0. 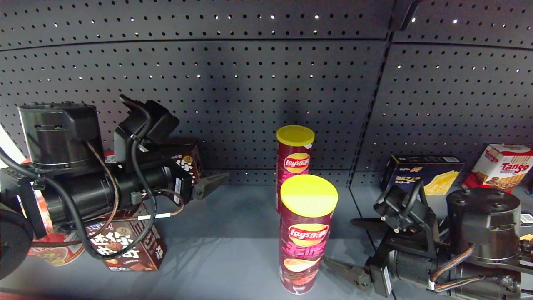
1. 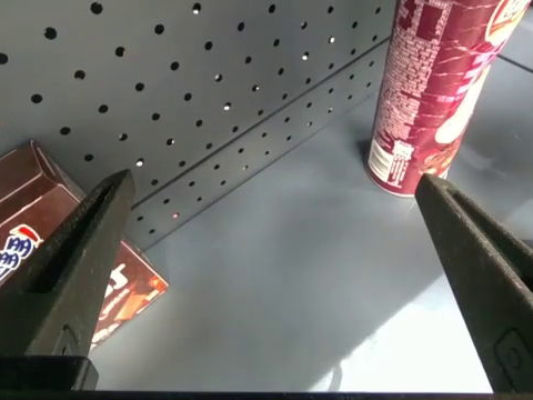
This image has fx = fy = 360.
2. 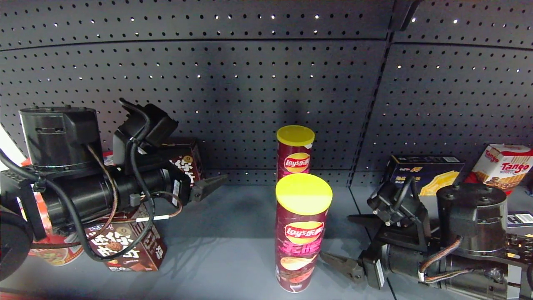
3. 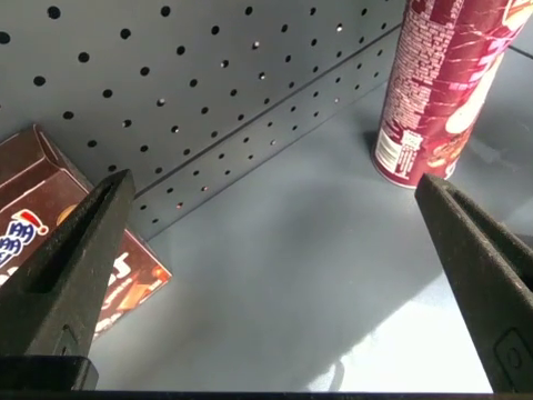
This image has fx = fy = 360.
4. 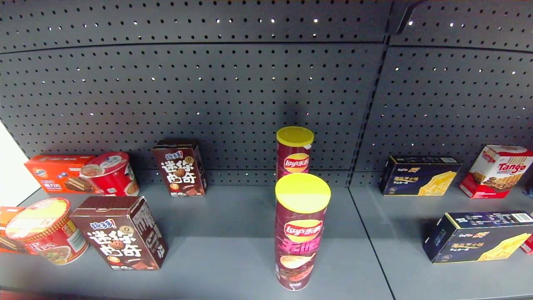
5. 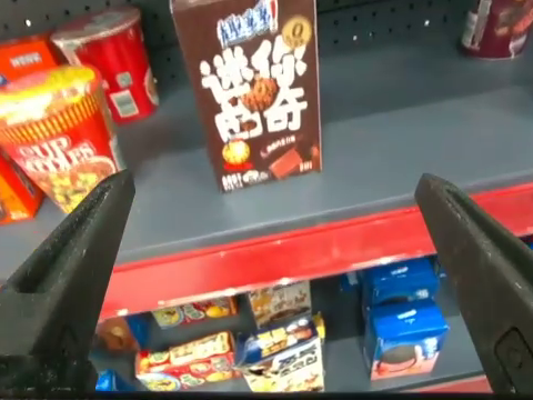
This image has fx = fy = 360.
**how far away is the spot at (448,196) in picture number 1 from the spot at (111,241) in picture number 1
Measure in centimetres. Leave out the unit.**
10.1

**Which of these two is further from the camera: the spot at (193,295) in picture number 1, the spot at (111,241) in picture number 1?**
spot at (193,295) in picture number 1

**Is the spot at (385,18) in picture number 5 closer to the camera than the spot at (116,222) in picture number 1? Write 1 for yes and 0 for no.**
0

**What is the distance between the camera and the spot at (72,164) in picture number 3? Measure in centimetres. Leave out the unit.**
21.5

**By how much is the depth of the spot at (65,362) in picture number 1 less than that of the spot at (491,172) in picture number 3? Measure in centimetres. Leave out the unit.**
23.6

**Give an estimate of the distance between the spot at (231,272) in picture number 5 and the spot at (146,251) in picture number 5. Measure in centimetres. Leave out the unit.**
6.8

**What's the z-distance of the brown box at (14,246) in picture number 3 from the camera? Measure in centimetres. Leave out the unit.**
17.1

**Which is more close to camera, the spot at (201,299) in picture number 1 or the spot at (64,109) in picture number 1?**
spot at (64,109) in picture number 1

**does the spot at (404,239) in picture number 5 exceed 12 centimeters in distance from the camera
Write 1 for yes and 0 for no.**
1

